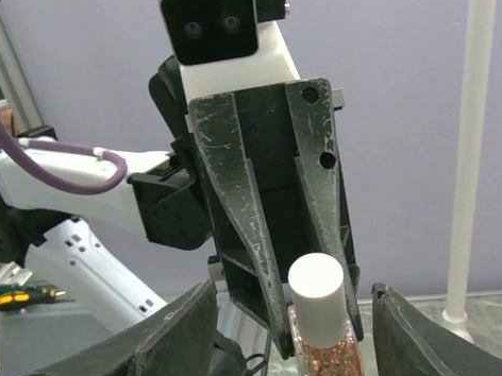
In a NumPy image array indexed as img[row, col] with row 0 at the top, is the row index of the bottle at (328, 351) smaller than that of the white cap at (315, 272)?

no

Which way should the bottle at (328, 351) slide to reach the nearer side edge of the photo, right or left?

right

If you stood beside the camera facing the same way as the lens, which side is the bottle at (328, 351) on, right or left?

right

